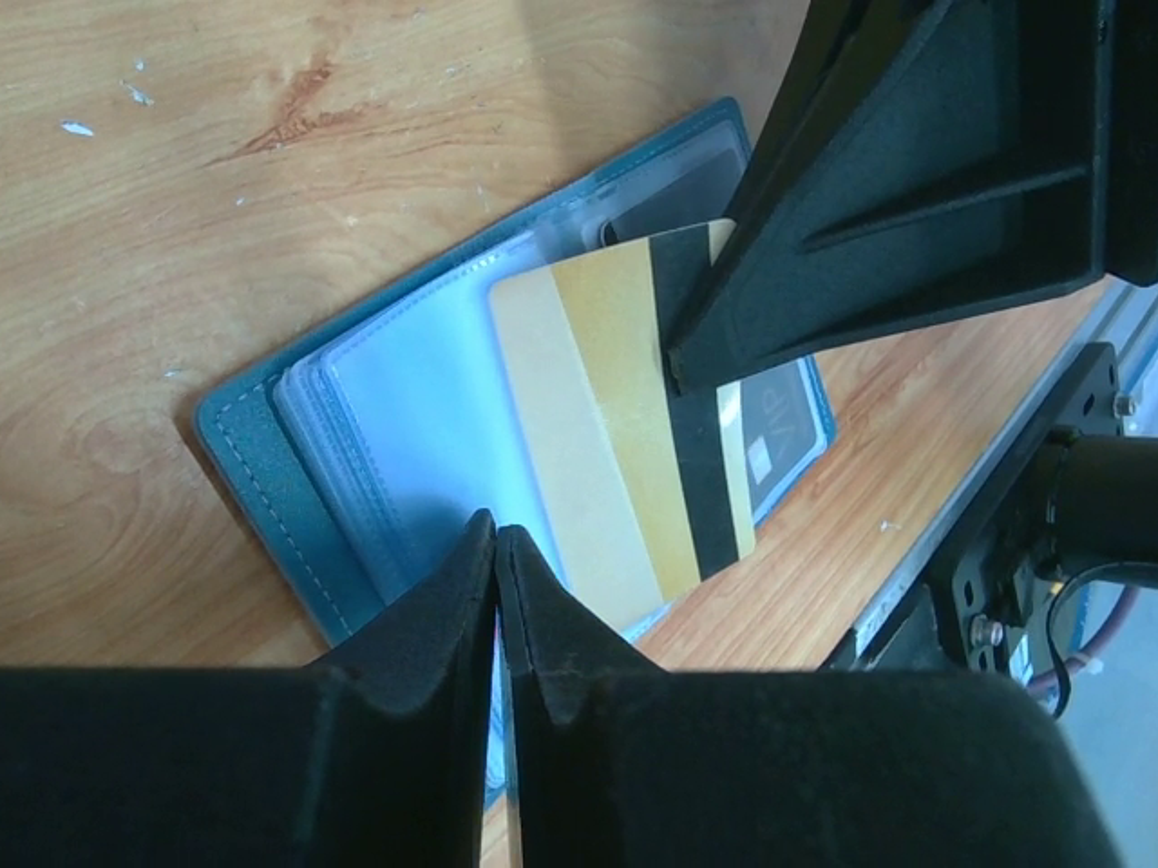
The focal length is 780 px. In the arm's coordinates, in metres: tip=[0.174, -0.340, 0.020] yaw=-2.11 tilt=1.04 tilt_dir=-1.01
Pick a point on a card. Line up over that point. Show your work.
Card: at (634, 447)
Going straight down, the gripper lands at: (455, 532)
Error right in the image ≈ 0.037 m
Error up in the image ≈ 0.018 m
Image right, in the arm's axes = (cos(yaw), sin(yaw)) = (cos(-2.11), sin(-2.11)) = (-0.513, -0.858)
Image up, in the arm's axes = (-sin(yaw), cos(yaw)) = (0.858, -0.513)
Move = error right * image right + error up * image up = 0.037 * (-0.513, -0.858) + 0.018 * (0.858, -0.513) = (-0.004, -0.041) m
Target = tip + move = (0.174, -0.340) + (-0.004, -0.041) = (0.170, -0.381) m
Distance to move = sqrt((-0.004)^2 + (-0.041)^2) = 0.041 m
Lined up before the move (within 0.02 m)? 0.041 >= 0.02, so no
